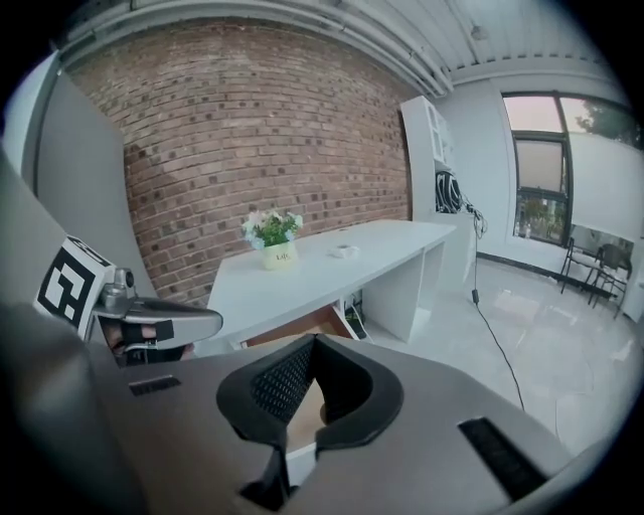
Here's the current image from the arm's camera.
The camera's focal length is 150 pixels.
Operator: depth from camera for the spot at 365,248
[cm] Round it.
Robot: Seen from the camera, the spot at 365,248 lies at a depth of 56 cm.
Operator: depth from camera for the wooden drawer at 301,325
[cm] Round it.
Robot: Seen from the camera, the wooden drawer at 301,325 lies at a depth of 48 cm.
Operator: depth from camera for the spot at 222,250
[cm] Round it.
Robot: Seen from the camera, the spot at 222,250 lies at a depth of 70 cm.
